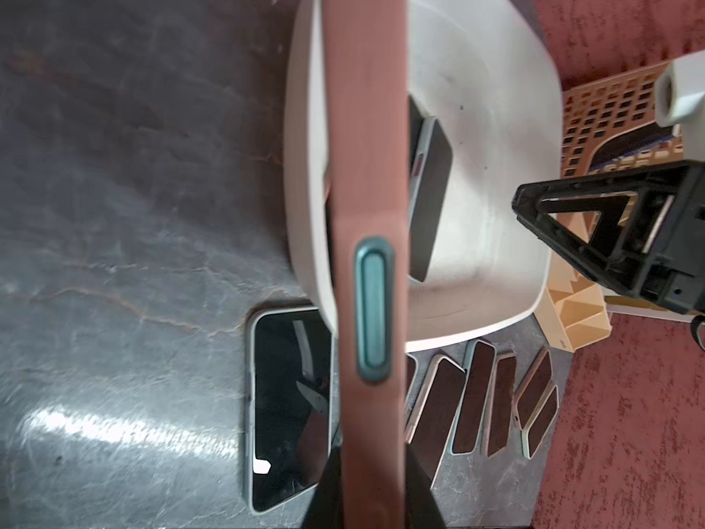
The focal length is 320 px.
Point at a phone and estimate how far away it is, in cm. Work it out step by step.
Location: (289, 363)
Opposite edges: (290, 308), (290, 499)
Apparent size = 499 - 308 = 191 px
Real size ≈ 15.4 cm
Depth = focal length * real size / apparent size = 320 * 15.4 / 191 = 25.8 cm
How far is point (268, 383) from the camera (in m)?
0.248
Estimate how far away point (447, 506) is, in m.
0.449
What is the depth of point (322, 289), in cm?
18.1
